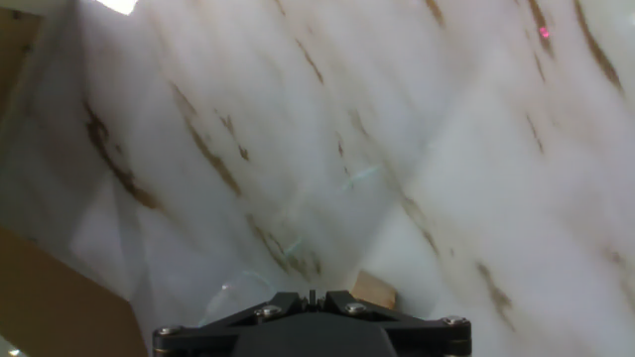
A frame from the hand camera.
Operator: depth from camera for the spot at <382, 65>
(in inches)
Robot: 12.8 inches
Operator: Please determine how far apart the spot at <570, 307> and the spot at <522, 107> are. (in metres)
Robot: 0.143 metres
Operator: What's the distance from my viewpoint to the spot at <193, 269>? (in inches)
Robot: 14.4 inches
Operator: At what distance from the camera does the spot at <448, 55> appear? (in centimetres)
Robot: 31.5 centimetres
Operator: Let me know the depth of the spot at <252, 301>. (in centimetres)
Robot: 35.9 centimetres
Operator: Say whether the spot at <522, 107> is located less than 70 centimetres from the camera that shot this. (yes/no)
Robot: yes
